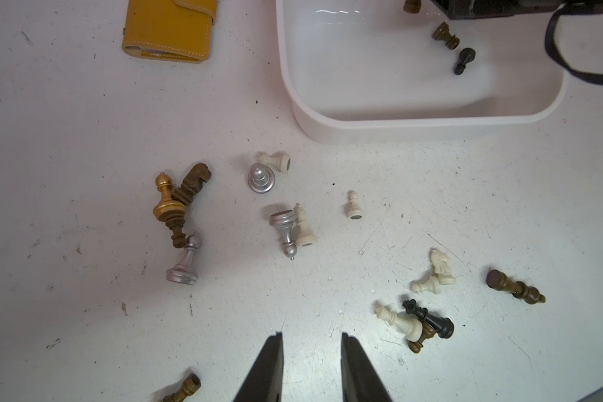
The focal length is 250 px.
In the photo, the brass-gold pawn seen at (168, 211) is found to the left of the gripper.
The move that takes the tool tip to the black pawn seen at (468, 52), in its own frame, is 169 mm right, 111 mm up and 242 mm forward.
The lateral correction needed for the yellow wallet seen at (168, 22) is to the left.
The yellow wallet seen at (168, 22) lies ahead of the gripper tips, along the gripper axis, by 220 mm.
